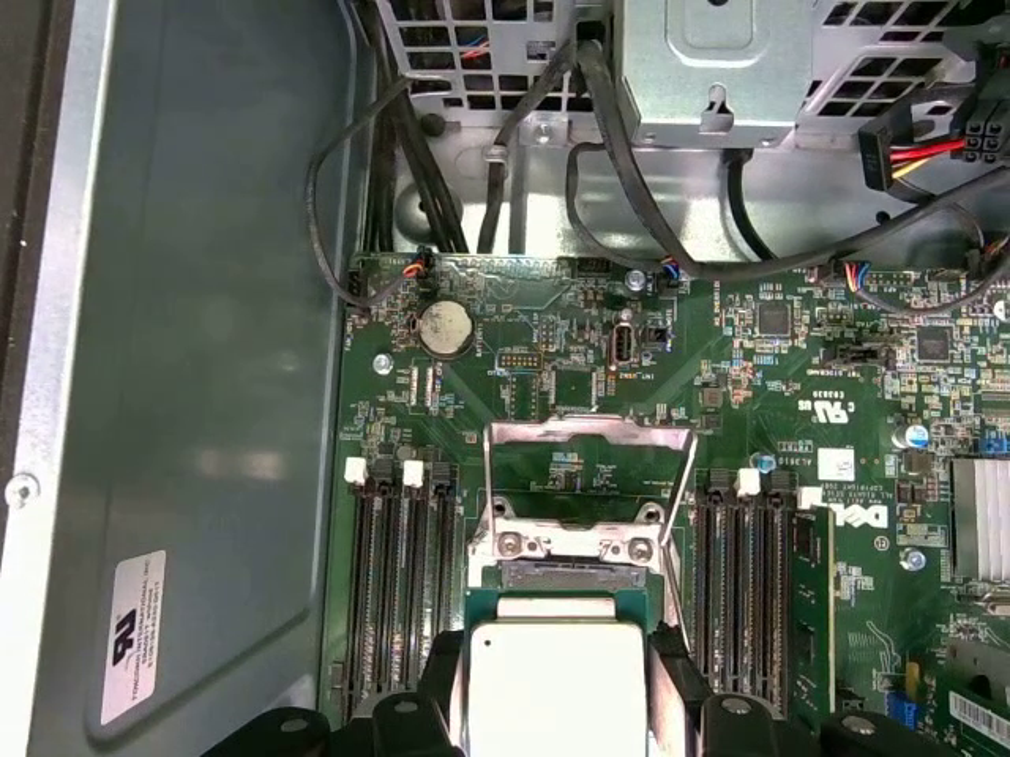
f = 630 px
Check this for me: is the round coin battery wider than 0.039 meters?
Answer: No.
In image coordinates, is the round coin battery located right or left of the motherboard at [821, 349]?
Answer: Left.
